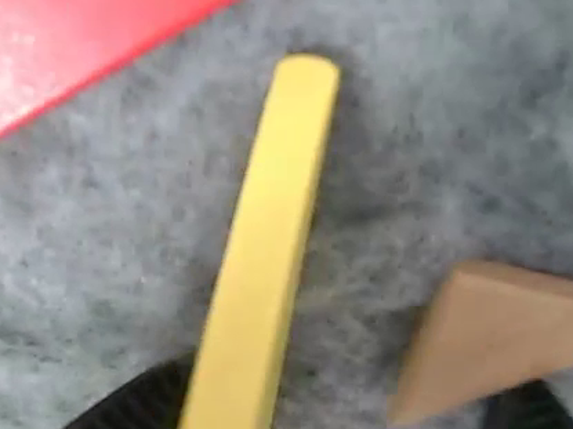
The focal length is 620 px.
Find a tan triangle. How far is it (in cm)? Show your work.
Location: (519, 337)
Edges: (496, 262), (536, 378)
Apparent size = √((536 - 496)² + (378 - 262)²) = 123 px
Real size ≈ 2.0 cm
Depth = focal length × real size / apparent size = 620 × 2.0 / 123 = 10.1 cm
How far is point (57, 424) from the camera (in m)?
0.123
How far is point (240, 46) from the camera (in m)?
0.086
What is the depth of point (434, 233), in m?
0.097
